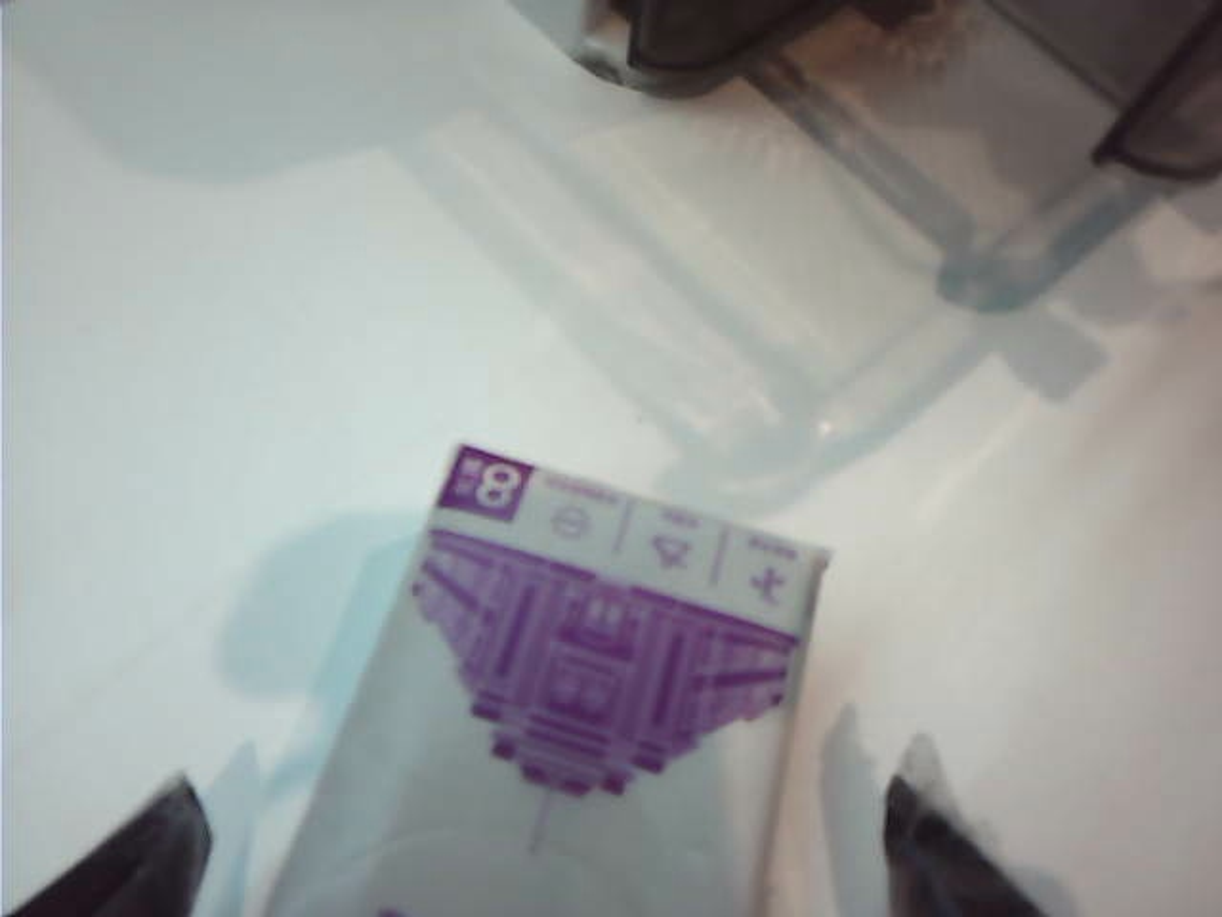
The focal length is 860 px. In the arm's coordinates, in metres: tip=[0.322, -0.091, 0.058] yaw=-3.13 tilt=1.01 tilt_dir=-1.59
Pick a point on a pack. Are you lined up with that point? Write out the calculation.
Pack: pixel (573, 725)
Going straight down, the gripper lands at: (542, 811)
Offset right in the picture ≈ 0.003 m
Offset up in the picture ≈ 0.010 m
Picture right, in the arm's axes = (cos(yaw), sin(yaw)) = (cos(-3.13), sin(-3.13)) = (-1.000, -0.012)
Picture up, in the arm's axes = (-sin(yaw), cos(yaw)) = (0.012, -1.000)
Move = offset right * picture right + offset up * picture up = 0.003 * (-1.000, -0.012) + 0.010 * (0.012, -1.000) = (-0.003, -0.010) m
New position = tip + move = (0.322, -0.091) + (-0.003, -0.010) = (0.319, -0.101) m
Length of the move = sqrt((-0.003)^2 + (-0.010)^2) = 0.010 m
Lined up (within 0.02 m)? 0.010 < 0.02, so yes
